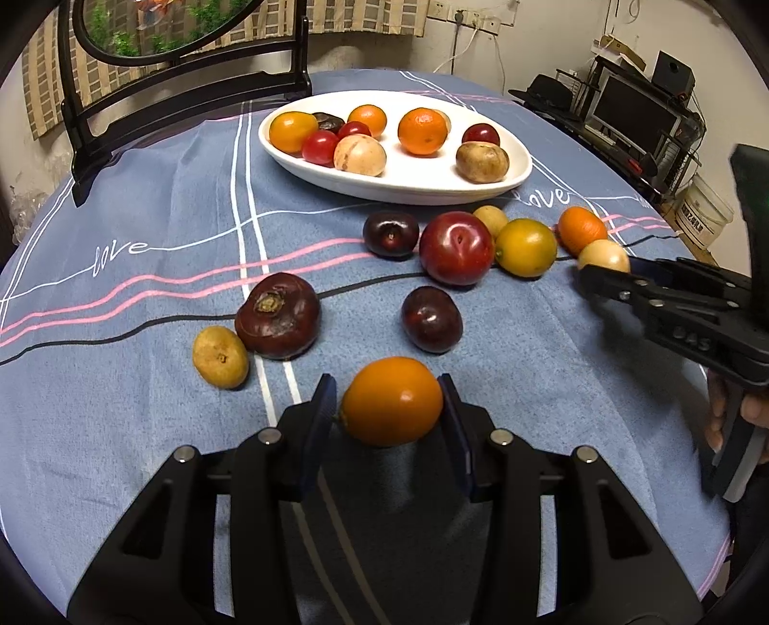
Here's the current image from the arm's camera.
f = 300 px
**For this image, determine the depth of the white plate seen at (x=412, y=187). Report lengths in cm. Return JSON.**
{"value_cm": 16.4}

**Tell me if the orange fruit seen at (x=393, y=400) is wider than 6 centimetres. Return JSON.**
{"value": false}

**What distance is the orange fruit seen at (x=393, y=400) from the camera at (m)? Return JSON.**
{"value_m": 0.094}

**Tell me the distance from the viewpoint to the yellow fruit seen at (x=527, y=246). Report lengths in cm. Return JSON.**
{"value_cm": 15.8}

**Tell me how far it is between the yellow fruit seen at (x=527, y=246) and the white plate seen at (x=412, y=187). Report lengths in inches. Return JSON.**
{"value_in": 3.0}

